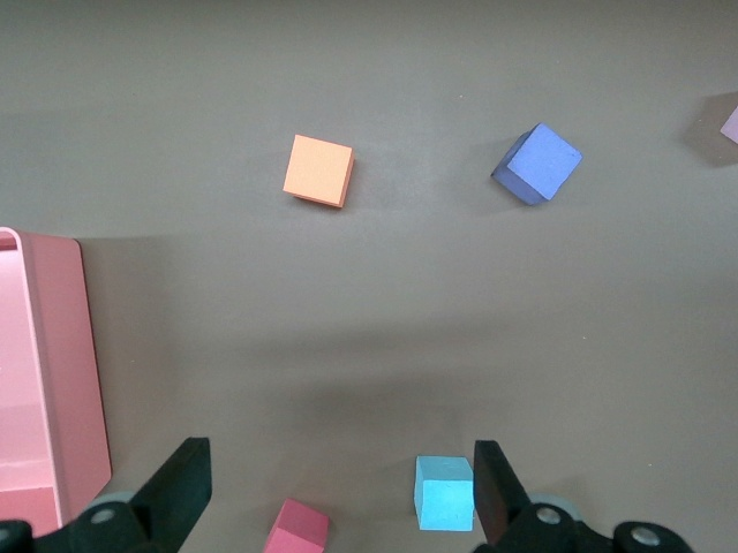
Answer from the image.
Question: Before the grasp: does the blue block seen at 542,160 fit within a 0.05m grip aperture?
Answer: Nope.

Question: Where along the depth axis is the blue block seen at 542,160, counting from the camera in m? Just the number.
Answer: 0.456

